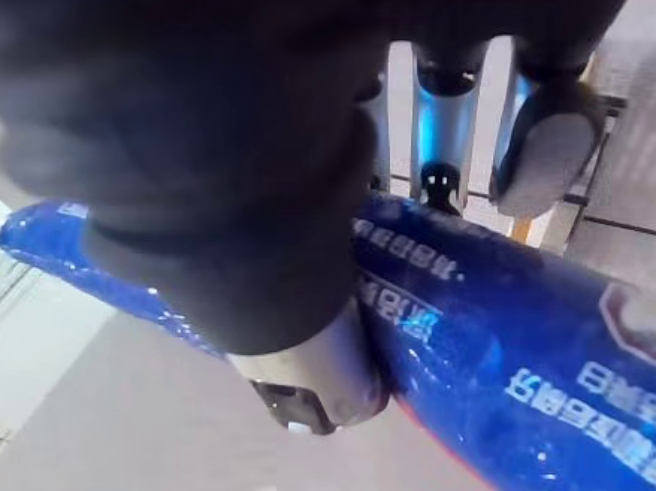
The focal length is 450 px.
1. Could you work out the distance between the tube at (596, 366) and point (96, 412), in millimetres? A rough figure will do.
1101
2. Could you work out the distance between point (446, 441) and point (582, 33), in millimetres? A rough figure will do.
81
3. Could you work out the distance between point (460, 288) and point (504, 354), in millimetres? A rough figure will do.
16
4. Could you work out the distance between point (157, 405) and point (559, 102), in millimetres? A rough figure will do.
1023
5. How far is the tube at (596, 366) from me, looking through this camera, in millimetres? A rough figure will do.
74
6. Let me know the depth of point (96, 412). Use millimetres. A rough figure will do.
971
